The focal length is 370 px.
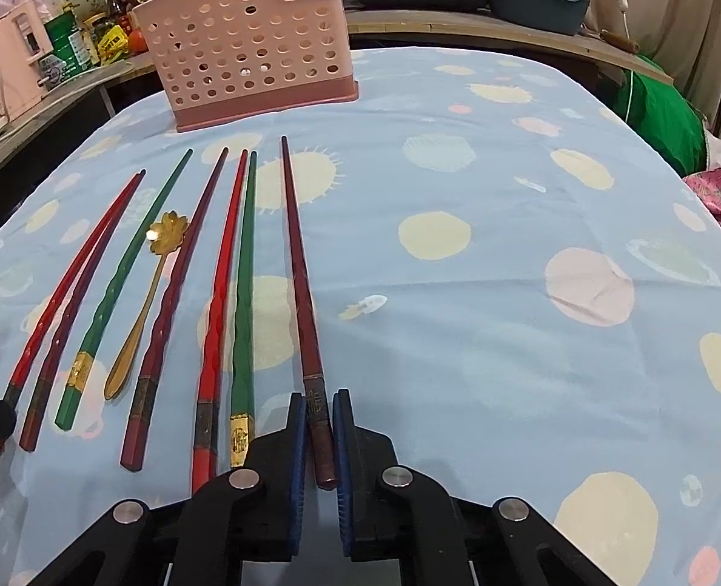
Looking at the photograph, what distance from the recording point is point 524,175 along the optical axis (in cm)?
21.1

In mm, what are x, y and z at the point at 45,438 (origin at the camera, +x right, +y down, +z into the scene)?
(-145, 67, 119)

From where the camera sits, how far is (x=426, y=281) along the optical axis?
162 mm

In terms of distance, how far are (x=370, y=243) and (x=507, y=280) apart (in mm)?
67

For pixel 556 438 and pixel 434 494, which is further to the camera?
pixel 556 438

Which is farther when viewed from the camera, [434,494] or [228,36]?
[228,36]

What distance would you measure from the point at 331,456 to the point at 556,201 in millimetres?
182

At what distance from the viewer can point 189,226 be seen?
0.20 m

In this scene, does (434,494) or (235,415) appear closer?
(434,494)

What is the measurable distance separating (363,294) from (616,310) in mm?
117

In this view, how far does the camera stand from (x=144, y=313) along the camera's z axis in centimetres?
16.5

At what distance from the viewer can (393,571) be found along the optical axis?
0.293 feet

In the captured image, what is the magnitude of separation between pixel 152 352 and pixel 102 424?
41mm

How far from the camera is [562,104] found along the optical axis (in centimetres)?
30.7

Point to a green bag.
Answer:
(658,111)

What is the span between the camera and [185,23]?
0.24m

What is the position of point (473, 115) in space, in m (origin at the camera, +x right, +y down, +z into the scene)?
(0.095, -0.145, 0.274)

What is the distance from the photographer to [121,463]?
0.11 meters
